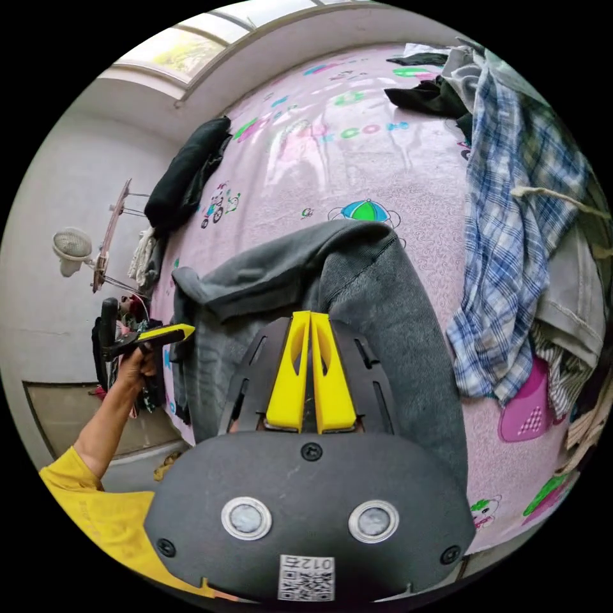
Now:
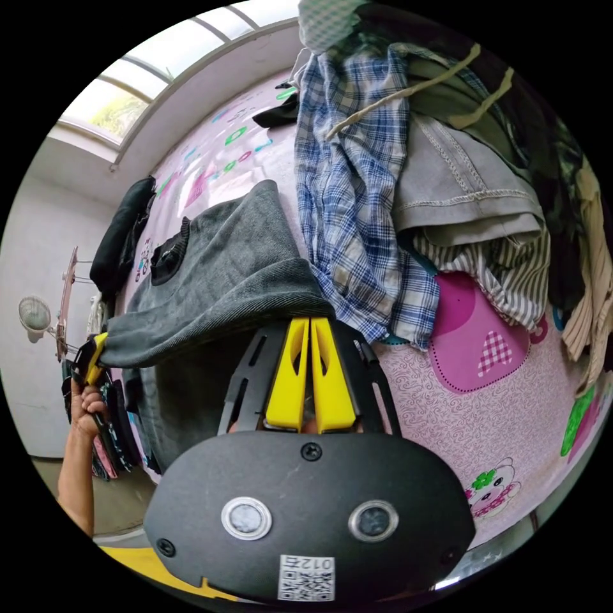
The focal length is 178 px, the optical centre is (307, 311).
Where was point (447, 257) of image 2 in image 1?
[543, 345]
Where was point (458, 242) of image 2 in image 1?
[555, 341]
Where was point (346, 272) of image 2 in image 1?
[495, 341]
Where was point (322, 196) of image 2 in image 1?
[493, 250]
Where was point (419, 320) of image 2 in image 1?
[512, 387]
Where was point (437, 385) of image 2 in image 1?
[494, 432]
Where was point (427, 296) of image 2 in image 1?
[524, 372]
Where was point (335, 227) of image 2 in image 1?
[502, 297]
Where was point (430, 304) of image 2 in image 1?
[522, 378]
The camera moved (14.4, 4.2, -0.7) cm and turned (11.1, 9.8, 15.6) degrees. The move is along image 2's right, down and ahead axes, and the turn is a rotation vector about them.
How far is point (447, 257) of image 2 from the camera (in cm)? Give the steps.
Same point in image 1: (543, 345)
Lens distortion: too large to triangulate
Depth ≈ 15.1 cm
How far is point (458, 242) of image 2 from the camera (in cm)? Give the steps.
Same point in image 1: (555, 341)
Lens distortion: too large to triangulate
Depth ≈ 13.1 cm
